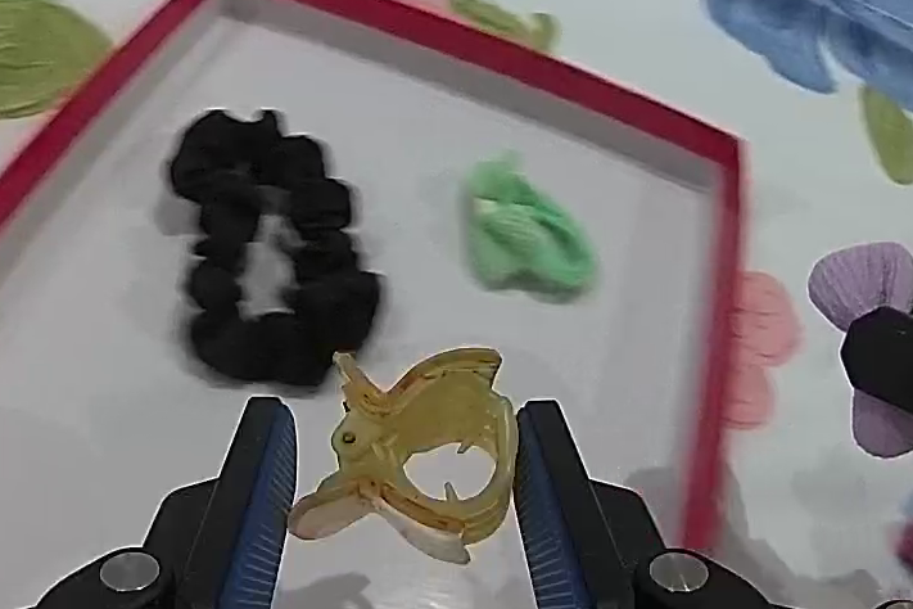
Question: Does a tool sliding straight from the black scrunchie to the yellowish clip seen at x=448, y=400 move toward the image's right edge?
Answer: yes

Question: If someone blew on the black scrunchie from the side facing the middle of the photo, which way would it drift in the image, left or right?
Answer: left

Question: When rendering a z-buffer whose values increase with distance from the camera, which has the larger value, the black scrunchie or the yellowish clip?
Answer: the black scrunchie

